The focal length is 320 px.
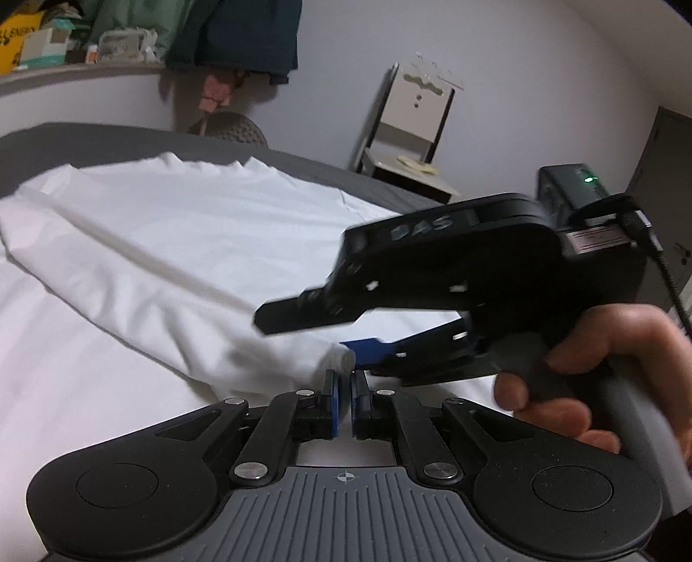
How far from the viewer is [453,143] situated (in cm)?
163.3

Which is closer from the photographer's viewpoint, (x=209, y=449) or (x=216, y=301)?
(x=209, y=449)

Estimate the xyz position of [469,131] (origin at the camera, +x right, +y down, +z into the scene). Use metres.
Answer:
(0.707, -0.978, 1.592)

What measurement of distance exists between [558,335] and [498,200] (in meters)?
0.07

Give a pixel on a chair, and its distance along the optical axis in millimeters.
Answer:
(410, 125), 1513 millimeters

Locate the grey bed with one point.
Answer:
(85, 138)

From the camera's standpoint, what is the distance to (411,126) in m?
1.52

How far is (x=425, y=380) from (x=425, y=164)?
165.4cm

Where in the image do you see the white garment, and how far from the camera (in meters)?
(181, 242), 0.272 meters

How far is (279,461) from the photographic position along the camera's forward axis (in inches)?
2.62

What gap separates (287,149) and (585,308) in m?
1.77

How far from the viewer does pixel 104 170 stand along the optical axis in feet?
1.09

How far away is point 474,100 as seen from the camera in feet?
4.90

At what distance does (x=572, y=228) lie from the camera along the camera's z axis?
117 mm

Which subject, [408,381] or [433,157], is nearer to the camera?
[408,381]

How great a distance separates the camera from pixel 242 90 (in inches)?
54.08

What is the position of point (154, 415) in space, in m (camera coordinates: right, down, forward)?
(-0.106, 0.063, 0.147)

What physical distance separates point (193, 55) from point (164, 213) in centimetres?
122.5

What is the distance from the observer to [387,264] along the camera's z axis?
12.1 centimetres

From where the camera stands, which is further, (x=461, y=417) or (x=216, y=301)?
(x=216, y=301)
